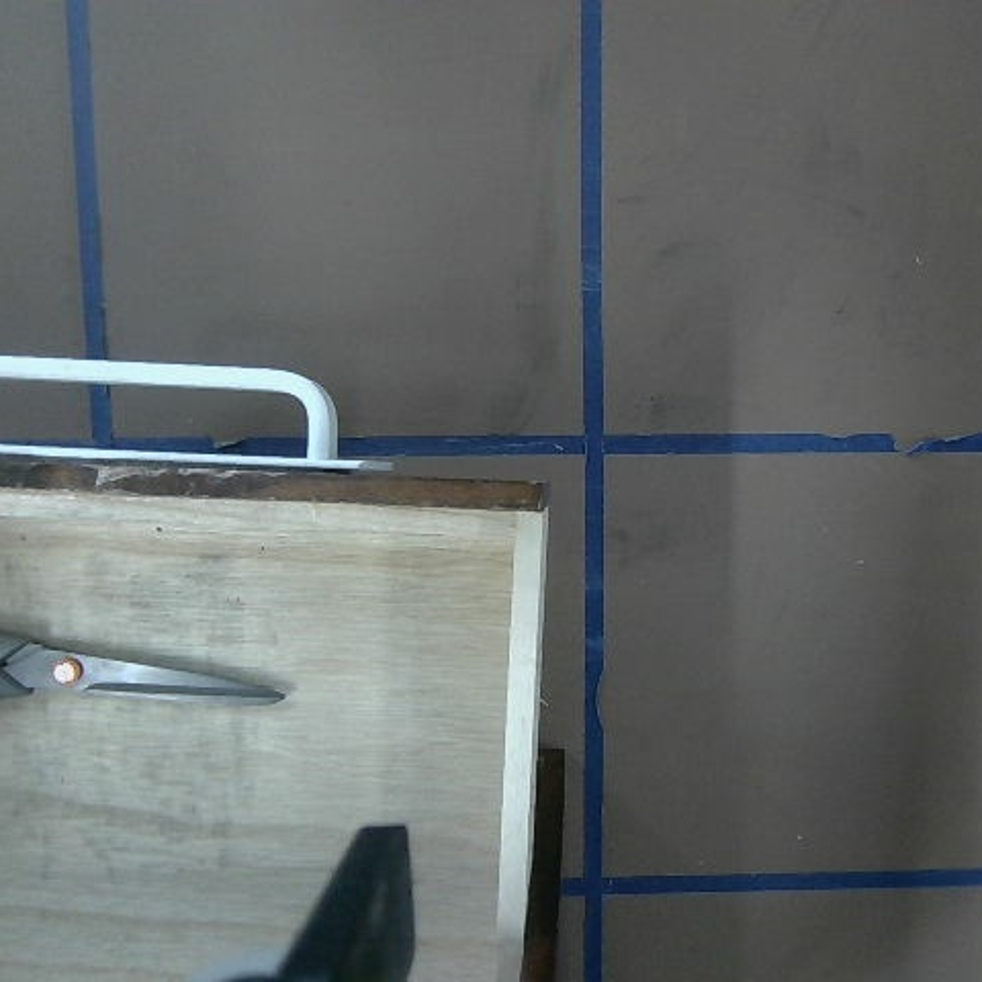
The lateral shift required before the jaws line up with the scissors is nine inches left.
In the gripper's forward direction, the gap from the tips to the scissors measures seven inches.
